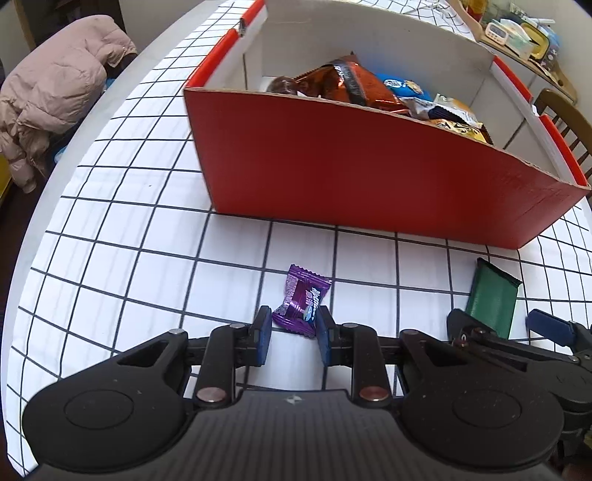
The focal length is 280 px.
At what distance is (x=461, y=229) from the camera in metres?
0.182

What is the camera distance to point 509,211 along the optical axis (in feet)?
0.484

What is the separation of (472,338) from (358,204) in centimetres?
10.7

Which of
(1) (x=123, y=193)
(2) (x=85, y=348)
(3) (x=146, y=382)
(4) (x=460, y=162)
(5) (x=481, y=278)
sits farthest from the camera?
(1) (x=123, y=193)

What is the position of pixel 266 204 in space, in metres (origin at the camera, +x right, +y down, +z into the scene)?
(-0.017, -0.028, 0.182)

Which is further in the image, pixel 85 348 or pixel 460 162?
pixel 85 348

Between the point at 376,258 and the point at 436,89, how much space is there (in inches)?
9.63

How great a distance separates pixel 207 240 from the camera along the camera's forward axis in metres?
0.190

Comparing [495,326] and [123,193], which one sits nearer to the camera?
[495,326]

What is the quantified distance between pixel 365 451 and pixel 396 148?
0.121 meters

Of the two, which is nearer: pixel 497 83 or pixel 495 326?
pixel 495 326

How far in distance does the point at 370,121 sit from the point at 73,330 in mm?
231

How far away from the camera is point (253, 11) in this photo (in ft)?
0.561

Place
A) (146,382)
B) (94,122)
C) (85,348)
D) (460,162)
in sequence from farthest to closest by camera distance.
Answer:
1. (94,122)
2. (85,348)
3. (460,162)
4. (146,382)

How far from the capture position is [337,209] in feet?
0.587

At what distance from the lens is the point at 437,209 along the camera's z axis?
6.45 inches

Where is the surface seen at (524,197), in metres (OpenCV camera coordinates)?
(0.148, -0.032, 0.130)

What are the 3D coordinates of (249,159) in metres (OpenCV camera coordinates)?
(-0.023, -0.047, 0.142)

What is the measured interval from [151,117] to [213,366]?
0.278 m

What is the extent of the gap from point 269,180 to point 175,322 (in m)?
0.107

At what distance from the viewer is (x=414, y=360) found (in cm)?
7.4

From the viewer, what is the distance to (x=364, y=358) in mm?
78

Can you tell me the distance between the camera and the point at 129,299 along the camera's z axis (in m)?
0.166
